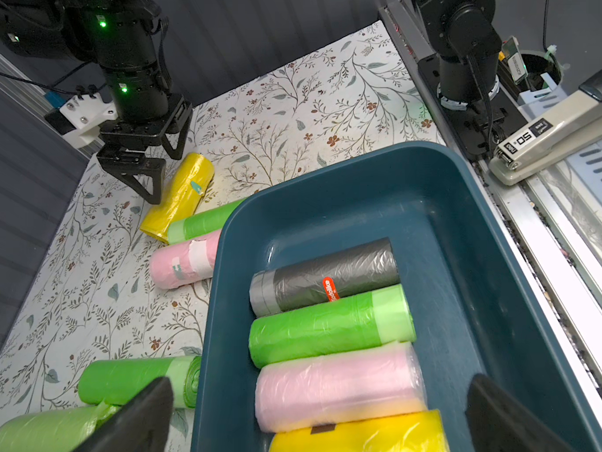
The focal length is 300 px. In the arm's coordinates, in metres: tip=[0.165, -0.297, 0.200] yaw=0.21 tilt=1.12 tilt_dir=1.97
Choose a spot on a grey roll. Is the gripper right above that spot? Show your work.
Grey roll: at (322, 272)
Spot straight below the gripper: (394, 420)
Offset right in the image ≈ -0.052 m
Offset up in the image ≈ 0.113 m
Image right, in the arm's axes = (cos(yaw), sin(yaw)) = (cos(0.21), sin(0.21)) = (0.978, 0.208)
Image up, in the arm's axes = (-sin(yaw), cos(yaw)) = (-0.208, 0.978)
Move = offset right × image right + offset up × image up = -0.052 × (0.978, 0.208) + 0.113 × (-0.208, 0.978) = (-0.074, 0.100) m
New position = tip + move = (0.165, -0.297) + (-0.074, 0.100) = (0.091, -0.197) m
Length of the move = √((-0.074)² + 0.100²) = 0.124 m
Lined up (within 0.02 m)? 0.124 ≥ 0.02, so no
